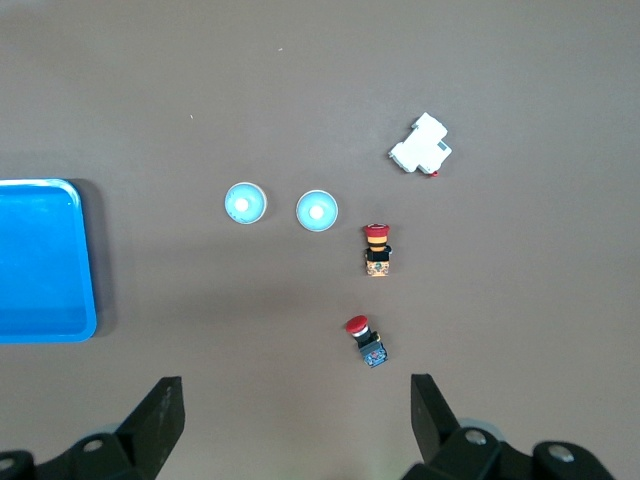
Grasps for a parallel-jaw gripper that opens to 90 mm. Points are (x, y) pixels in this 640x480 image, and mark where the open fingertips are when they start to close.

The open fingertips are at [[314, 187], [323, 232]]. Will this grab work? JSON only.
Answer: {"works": true}

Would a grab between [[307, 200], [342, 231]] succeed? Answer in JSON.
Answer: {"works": false, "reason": "finger_hits_object"}

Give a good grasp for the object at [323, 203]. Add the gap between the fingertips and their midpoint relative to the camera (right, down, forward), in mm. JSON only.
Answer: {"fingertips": [[294, 196], [339, 223]], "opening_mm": 80, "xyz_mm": [-8, -48, 593]}

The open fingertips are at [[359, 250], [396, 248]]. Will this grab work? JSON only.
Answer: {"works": true}

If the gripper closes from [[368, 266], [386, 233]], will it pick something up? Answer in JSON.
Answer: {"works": false, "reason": "too_narrow"}

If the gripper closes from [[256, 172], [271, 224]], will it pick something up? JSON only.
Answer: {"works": false, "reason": "slips"}

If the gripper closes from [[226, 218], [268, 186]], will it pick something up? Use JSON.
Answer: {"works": true}

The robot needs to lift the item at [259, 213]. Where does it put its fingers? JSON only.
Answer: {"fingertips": [[240, 177], [254, 228]]}

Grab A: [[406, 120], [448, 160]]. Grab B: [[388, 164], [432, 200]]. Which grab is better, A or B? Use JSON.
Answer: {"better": "A", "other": "slips"}

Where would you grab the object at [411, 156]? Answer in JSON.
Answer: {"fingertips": [[397, 132], [445, 168]]}

